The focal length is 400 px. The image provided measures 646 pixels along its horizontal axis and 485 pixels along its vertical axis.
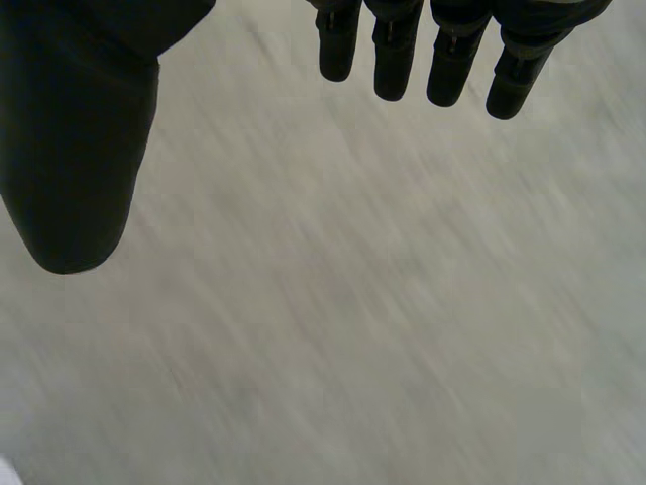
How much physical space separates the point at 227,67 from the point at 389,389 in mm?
516

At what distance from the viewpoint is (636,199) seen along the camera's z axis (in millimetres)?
693

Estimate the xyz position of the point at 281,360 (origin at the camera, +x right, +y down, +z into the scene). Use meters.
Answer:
(-0.054, 0.171, 0.561)

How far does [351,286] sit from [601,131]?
509 mm

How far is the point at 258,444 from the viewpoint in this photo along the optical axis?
0.558 m

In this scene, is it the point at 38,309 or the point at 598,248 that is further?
the point at 598,248

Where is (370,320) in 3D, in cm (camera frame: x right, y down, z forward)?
(7.6, 12.1, 58.9)

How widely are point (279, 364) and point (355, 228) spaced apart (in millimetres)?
221

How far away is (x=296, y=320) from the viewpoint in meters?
0.564

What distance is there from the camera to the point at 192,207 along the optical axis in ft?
1.731

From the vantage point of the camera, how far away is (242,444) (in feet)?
1.814

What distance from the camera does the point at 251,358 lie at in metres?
0.552

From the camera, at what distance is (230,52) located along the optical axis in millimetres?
532

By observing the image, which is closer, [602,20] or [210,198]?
[210,198]

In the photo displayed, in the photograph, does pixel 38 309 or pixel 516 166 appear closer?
pixel 38 309

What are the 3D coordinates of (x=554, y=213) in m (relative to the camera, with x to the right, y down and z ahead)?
(0.390, -0.042, 0.655)

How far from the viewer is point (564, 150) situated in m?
0.656

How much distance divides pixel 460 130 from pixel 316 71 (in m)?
0.239

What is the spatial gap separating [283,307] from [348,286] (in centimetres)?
9.9

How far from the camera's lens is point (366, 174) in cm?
58.0

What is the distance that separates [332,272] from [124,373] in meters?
0.307
